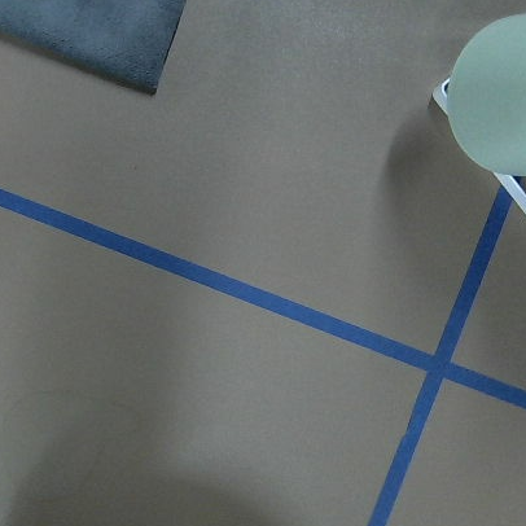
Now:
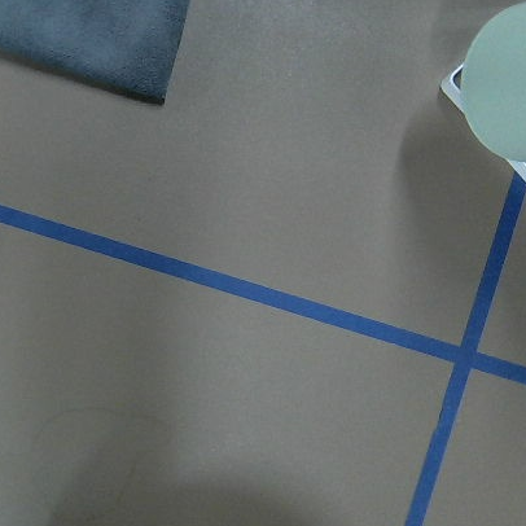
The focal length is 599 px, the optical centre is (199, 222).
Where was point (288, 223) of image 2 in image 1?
[271, 221]
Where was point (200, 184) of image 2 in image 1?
[186, 176]
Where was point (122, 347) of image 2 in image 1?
[98, 333]
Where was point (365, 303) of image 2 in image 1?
[343, 306]
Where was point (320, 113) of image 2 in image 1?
[310, 113]
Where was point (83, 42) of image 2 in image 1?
[79, 27]
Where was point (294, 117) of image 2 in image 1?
[284, 116]
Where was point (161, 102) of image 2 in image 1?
[152, 92]
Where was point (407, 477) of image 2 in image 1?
[372, 481]
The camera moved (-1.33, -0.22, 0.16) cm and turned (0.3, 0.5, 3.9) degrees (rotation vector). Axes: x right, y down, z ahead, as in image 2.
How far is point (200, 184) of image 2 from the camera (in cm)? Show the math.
Match in image 1: (186, 176)
Lens distortion: small
Corrected for the turn = (186, 176) rotated by (-0.3, -0.5, -3.9) degrees = (178, 180)
Disparity in x = 178 − 200 = -22 px
Pixels from centre = 178 − 199 = -21 px
Depth = (focal length × move right − pixels from centre × move ahead) / disparity = (599 × (-1.33) − (-21) × 0.16) / (-22) = (-796.67 − (-3.36)) / (-22) = -793.31 / (-22) = 36.1 cm
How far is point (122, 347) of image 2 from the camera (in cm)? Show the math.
Match in image 1: (98, 333)
Lens distortion: small
Corrected for the turn = (98, 333) rotated by (-0.3, -0.5, -3.9) degrees = (100, 343)
Disparity in x = 100 − 122 = -22 px
Pixels from centre = 100 − 199 = -99 px
Depth = (focal length × move right − pixels from centre × move ahead) / disparity = (599 × (-1.33) − (-99) × 0.16) / (-22) = (-796.67 − (-15.84)) / (-22) = -780.83 / (-22) = 35.5 cm
